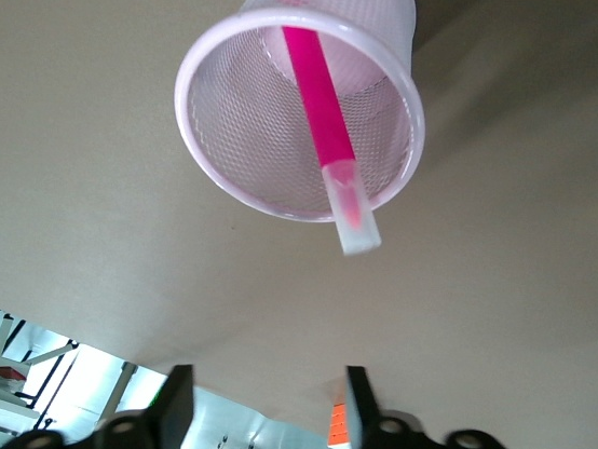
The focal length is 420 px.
Quick check: how far is the pink marker @ (320, 94) from the pink cup @ (239, 126)? Answer: 1.7 inches
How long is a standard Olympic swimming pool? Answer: 50 metres
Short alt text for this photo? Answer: Bright pink marker in a mesh holder
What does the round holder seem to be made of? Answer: Metal mesh
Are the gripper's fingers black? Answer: Yes, they are
